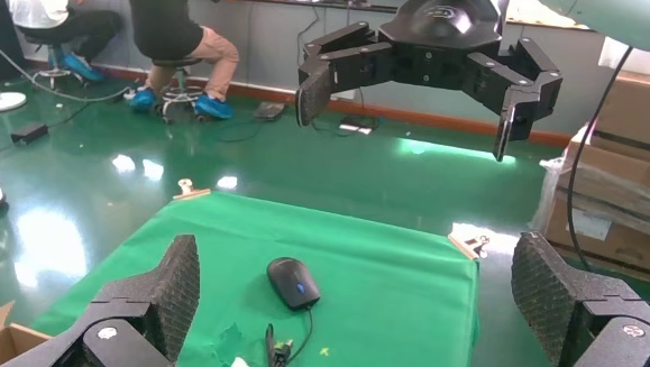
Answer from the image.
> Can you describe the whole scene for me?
A dark computer mouse with its cable lies on a green cloth held by clips, with gripper fingers at the lower left and right edges of the view. Another black robotic gripper hangs from above. In the background, people wearing blue shoe covers sit on stools, and cardboard boxes are stacked on the right.
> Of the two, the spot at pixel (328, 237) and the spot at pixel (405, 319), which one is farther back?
The spot at pixel (328, 237)
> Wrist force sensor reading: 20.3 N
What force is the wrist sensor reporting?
20.3 N
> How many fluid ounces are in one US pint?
16 fluid ounces
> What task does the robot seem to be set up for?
Probably picking up the computer mouse
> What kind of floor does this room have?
A shiny green floor
